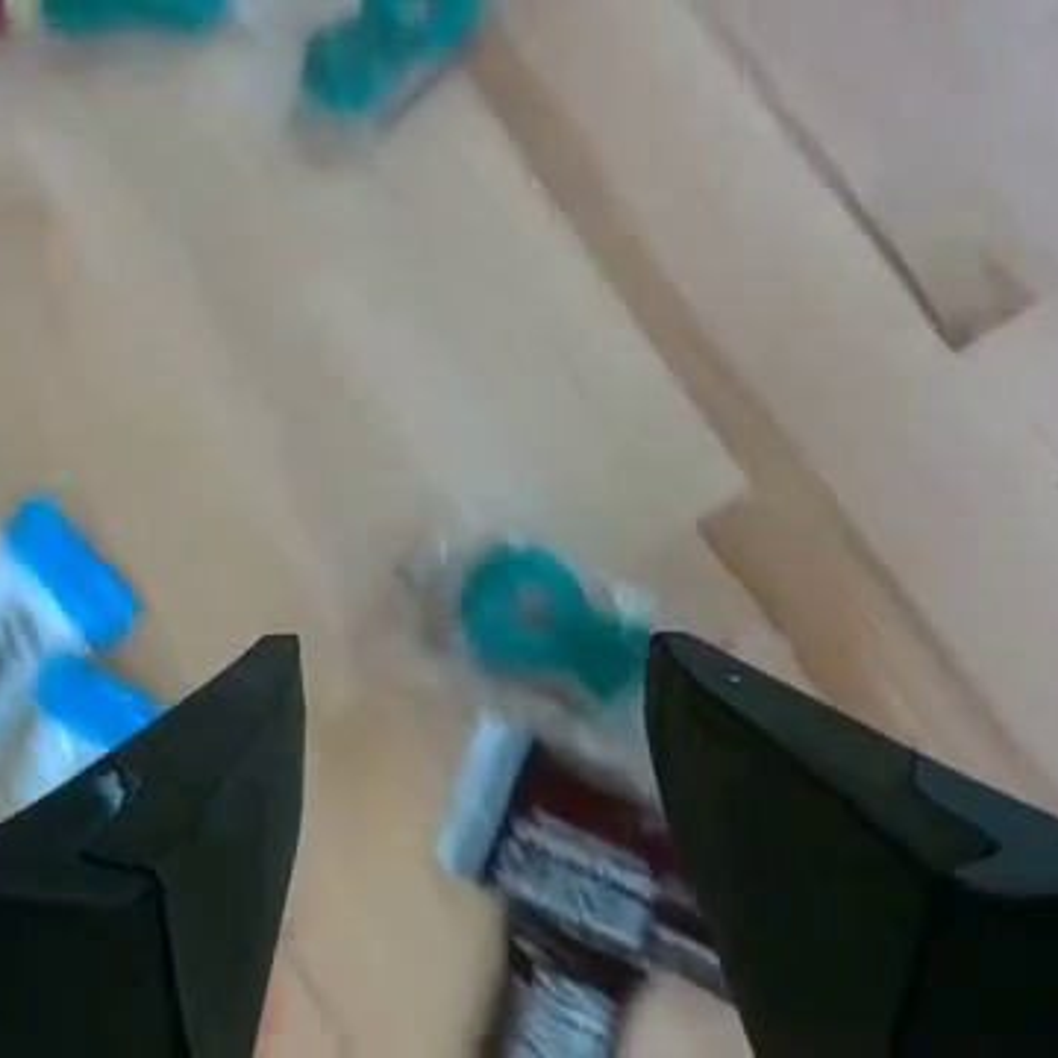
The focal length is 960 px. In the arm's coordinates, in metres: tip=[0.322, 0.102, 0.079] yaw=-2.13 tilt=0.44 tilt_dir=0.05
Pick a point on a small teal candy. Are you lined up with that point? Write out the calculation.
Small teal candy: pixel (542, 636)
Spot straight below the gripper: (571, 612)
Error right in the picture ≈ -0.006 m
Error up in the picture ≈ -0.005 m
Picture right, in the arm's axes = (cos(yaw), sin(yaw)) = (cos(-2.13), sin(-2.13)) = (-0.531, -0.848)
Picture up, in the arm's axes = (-sin(yaw), cos(yaw)) = (0.848, -0.531)
Move = error right × picture right + error up × picture up = -0.006 × (-0.531, -0.848) + (-0.005) × (0.848, -0.531) = (-0.001, 0.008) m
Goal = tip + move = (0.322, 0.102) + (-0.001, 0.008) = (0.321, 0.110) m
Distance to move = √((-0.001)² + 0.008²) = 0.008 m
Lined up (within 0.02 m)? 0.008 < 0.02, so yes
